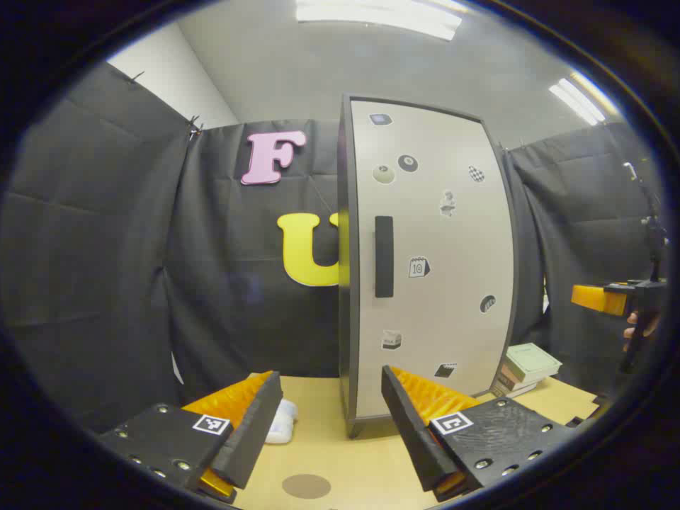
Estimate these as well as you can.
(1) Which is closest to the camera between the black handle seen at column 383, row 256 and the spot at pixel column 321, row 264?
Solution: the black handle seen at column 383, row 256
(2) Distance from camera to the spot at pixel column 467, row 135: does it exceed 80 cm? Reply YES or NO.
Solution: NO
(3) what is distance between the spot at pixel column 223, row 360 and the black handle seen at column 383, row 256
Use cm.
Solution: 84.8 cm
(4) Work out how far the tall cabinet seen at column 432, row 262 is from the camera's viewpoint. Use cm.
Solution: 39.2 cm
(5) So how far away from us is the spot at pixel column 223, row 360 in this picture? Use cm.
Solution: 76.1 cm
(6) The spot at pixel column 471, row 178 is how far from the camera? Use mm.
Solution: 409 mm
